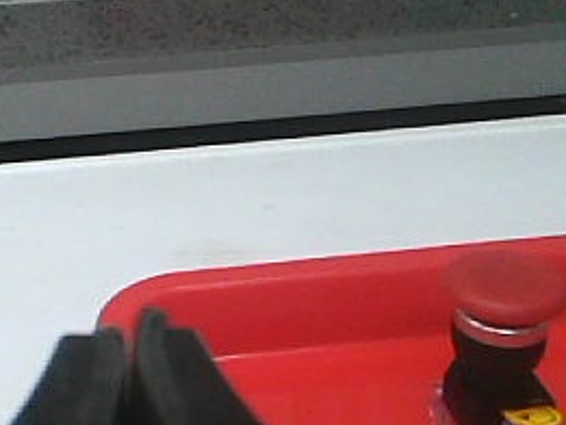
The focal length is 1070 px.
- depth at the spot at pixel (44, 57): 23.0 inches
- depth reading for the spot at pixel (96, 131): 24.3 inches
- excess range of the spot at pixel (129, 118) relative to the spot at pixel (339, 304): 6.5 inches
